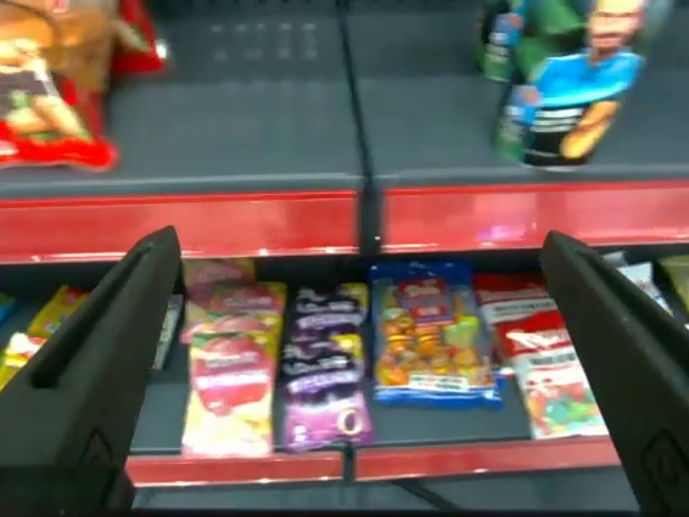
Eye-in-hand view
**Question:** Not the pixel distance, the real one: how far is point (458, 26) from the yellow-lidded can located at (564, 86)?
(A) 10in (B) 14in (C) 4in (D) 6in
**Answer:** A

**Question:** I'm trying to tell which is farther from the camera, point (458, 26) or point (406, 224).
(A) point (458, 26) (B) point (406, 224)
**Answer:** A

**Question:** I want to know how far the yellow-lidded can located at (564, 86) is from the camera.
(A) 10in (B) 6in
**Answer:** A

